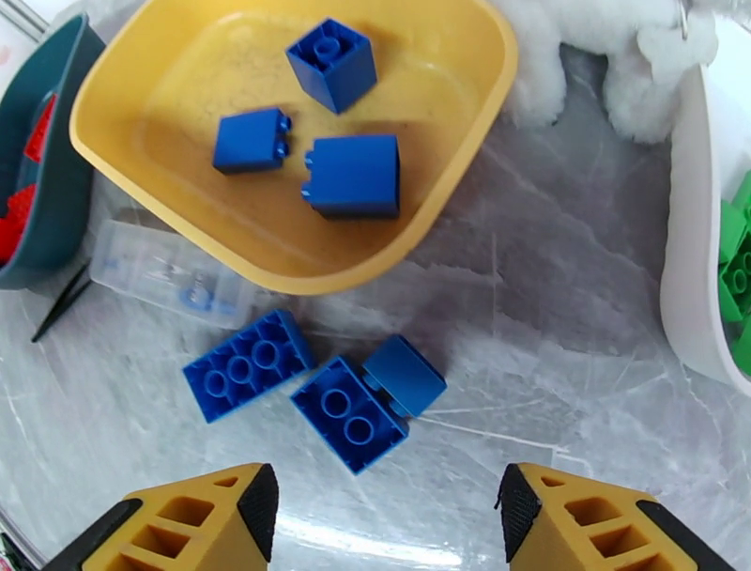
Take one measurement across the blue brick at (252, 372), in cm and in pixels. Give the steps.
True size ≈ 3.1 cm
Edge pixels: (233, 336), (263, 393)
Size in pixels = sqrt((263 - 233)^2 + (393 - 336)^2) = 64 px
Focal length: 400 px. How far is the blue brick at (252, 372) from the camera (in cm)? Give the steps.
Distance = focal length * true size / size in pixels = 400 * 3.1 / 64 = 19.4 cm
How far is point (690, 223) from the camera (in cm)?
14.4
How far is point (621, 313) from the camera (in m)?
0.180
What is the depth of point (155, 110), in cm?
22.4
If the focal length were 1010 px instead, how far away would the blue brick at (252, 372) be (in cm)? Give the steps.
Distance = focal length * true size / size in pixels = 1010 * 3.1 / 64 = 48.9 cm
